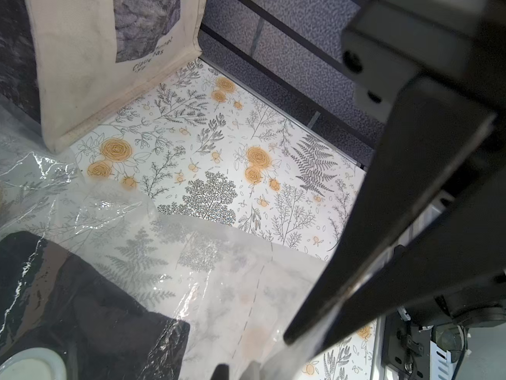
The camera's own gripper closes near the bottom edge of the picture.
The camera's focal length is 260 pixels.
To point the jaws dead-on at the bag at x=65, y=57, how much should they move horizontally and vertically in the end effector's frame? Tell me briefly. Slide 18.8 cm to the left and 11.5 cm up.
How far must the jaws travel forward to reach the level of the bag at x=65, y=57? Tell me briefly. Around 25.6 cm forward.
